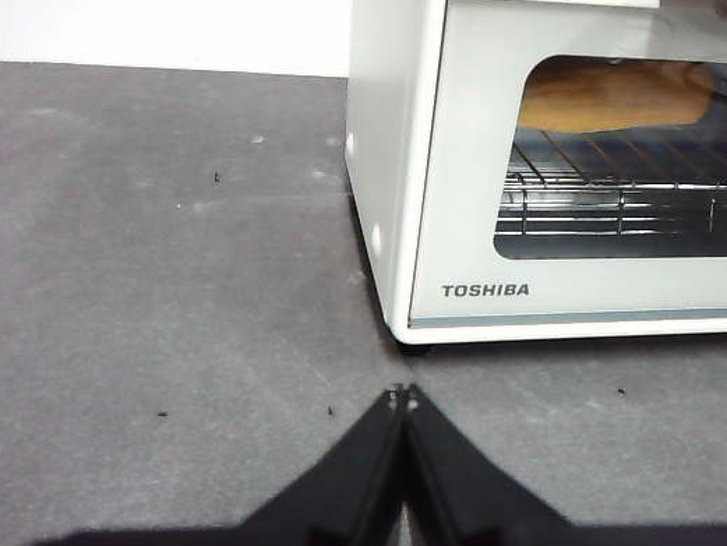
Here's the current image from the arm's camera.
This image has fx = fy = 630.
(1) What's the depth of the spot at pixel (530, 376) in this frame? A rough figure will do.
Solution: 31cm.
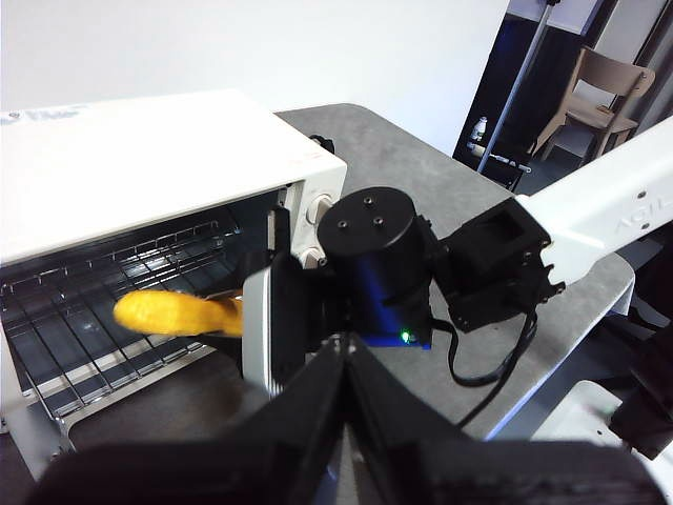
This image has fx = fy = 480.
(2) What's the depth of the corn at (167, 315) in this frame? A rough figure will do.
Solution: 29cm.
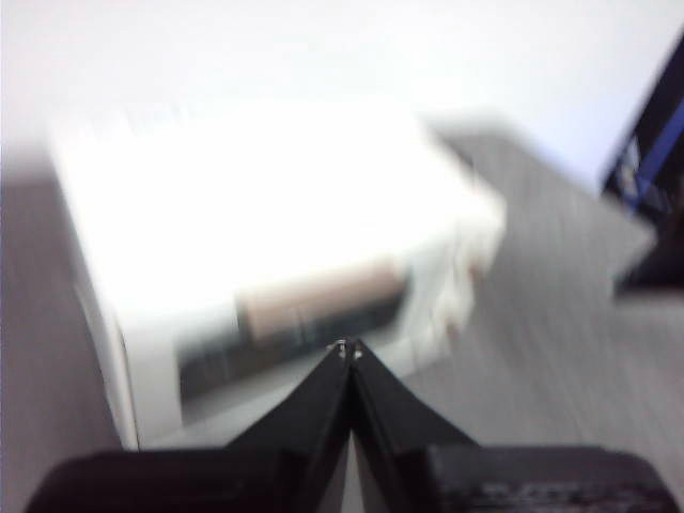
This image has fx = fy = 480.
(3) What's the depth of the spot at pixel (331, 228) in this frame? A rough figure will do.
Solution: 40cm.
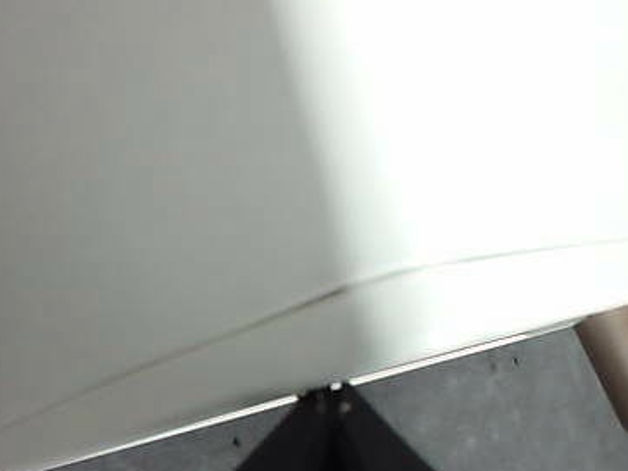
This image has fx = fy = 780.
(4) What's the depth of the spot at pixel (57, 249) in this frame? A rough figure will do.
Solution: 18cm.
